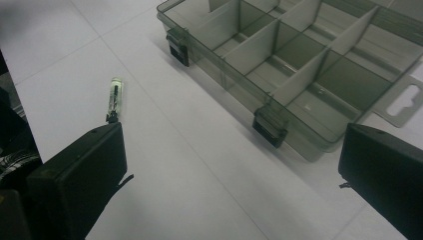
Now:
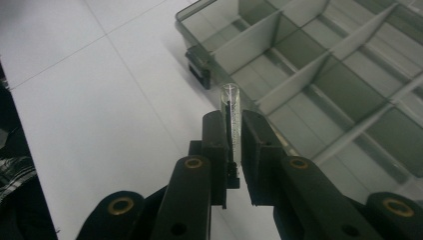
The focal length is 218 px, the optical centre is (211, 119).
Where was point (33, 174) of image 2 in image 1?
[31, 159]
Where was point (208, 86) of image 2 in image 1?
[186, 62]
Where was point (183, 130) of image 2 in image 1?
[167, 100]
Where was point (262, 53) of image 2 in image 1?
[231, 37]
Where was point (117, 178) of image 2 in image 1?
hidden
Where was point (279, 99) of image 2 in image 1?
[245, 63]
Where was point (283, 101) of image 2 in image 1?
[250, 67]
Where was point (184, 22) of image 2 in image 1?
[163, 12]
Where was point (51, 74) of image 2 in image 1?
[51, 70]
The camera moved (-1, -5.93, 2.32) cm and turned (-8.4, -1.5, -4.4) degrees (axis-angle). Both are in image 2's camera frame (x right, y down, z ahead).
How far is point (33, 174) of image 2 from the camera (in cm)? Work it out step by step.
Match in image 1: (31, 159)
Lens distortion: small
Corrected for the turn = (31, 159) rotated by (8.4, 1.5, 4.4) degrees = (41, 113)
Parallax in y = 113 - 174 = -61 px
Pixels from centre = 113 - 119 = -6 px
Depth = (focal length * move down - pixels from centre * move ahead) / parallax = (218 * (-5.93) - (-6) * 2.32) / (-61) = (-1292.74 - (-13.92)) / (-61) = -1278.82 / (-61) = 21.0 cm
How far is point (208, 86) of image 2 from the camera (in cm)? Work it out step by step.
Match in image 1: (186, 62)
Lens distortion: small
Corrected for the turn = (186, 62) rotated by (8.4, 1.5, 4.4) degrees = (197, 25)
Parallax in y = 25 - 86 = -61 px
Pixels from centre = 25 - 119 = -94 px
Depth = (focal length * move down - pixels from centre * move ahead) / parallax = (218 * (-5.93) - (-94) * 2.32) / (-61) = (-1292.74 - (-218.08)) / (-61) = -1074.66 / (-61) = 17.6 cm
